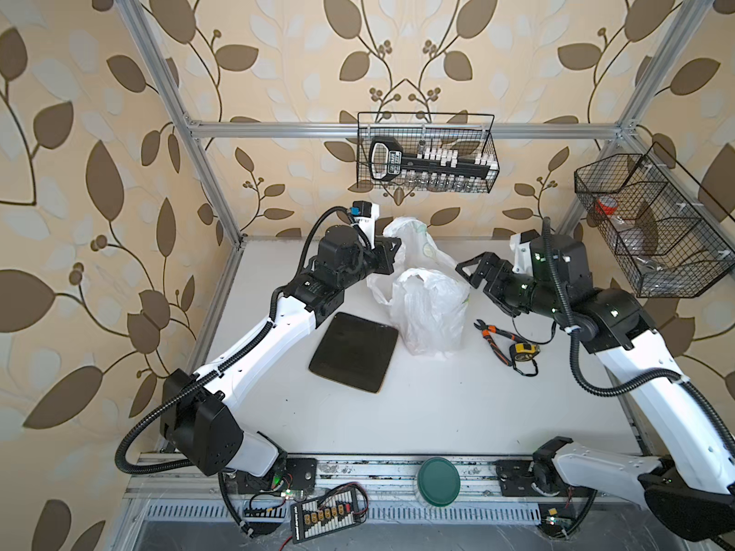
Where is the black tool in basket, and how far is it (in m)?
(387, 161), 0.863 m
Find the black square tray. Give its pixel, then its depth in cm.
(358, 351), 93.2 cm
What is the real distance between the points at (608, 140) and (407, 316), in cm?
76.1
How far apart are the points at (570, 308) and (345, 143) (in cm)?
75.6
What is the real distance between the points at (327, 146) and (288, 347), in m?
0.679
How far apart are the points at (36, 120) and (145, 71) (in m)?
0.346
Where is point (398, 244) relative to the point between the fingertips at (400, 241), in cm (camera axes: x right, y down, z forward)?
-0.5, 0.6, -1.1
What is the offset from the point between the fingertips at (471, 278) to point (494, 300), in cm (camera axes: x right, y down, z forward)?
2.0, 3.9, -7.2
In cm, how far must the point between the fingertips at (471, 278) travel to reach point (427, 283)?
8.7
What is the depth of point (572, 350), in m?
0.429
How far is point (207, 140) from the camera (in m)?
0.986
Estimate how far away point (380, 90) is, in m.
0.873
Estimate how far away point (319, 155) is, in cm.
101.6
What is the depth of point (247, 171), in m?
1.057
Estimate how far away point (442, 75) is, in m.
0.841
